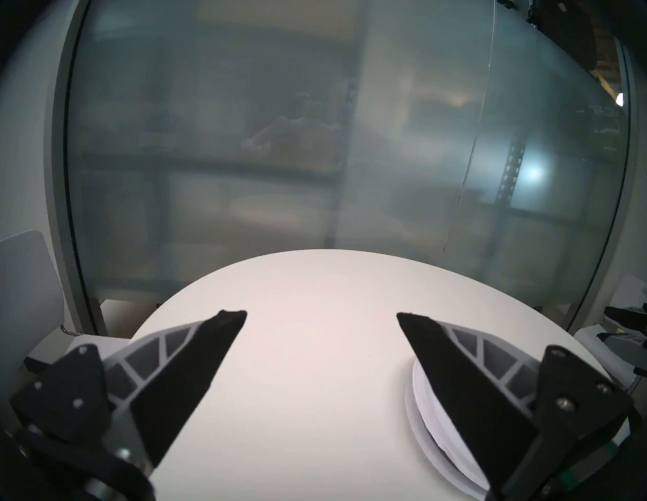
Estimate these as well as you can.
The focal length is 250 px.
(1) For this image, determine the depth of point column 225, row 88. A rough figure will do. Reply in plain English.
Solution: About 655mm.
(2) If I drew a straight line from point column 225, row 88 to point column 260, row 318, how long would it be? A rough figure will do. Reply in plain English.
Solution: Looks like 644mm.
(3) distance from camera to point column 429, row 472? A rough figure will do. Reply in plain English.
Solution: Approximately 224mm.
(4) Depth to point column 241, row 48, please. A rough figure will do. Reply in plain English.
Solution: I'd estimate 620mm.
